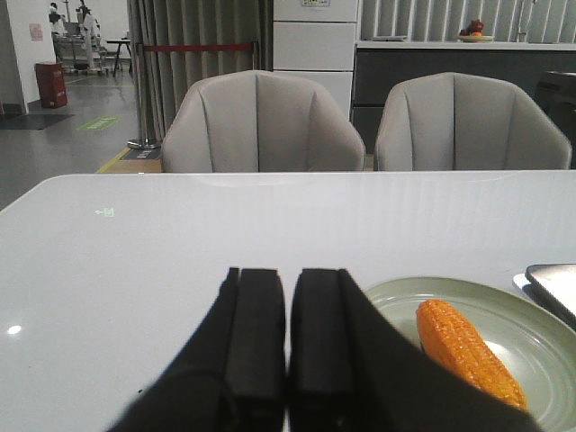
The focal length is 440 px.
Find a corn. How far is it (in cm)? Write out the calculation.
Pixel: (468, 349)
Edges: (416, 309), (527, 407)
Span in the image = √((527 - 416)² + (407 - 309)²) = 148 px
Physical span ≈ 10.5 cm
Depth = focal length × physical span / span in the image = 440 × 10.5 / 148 = 31.2 cm
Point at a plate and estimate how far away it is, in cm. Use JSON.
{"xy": [504, 310], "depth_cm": 42.4}
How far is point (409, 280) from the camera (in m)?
0.451
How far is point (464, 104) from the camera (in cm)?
119.1
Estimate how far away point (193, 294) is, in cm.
47.0
